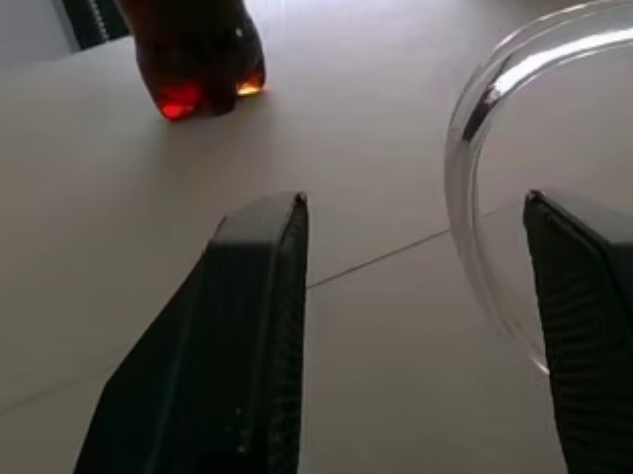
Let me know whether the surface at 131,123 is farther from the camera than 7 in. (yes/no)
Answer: yes
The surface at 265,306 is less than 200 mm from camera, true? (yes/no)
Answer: yes
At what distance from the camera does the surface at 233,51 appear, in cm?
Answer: 36.8 cm
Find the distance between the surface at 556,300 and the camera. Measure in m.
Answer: 0.090 m
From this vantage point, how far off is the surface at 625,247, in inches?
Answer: 3.0 in
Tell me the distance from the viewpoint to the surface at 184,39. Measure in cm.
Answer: 35.5 cm
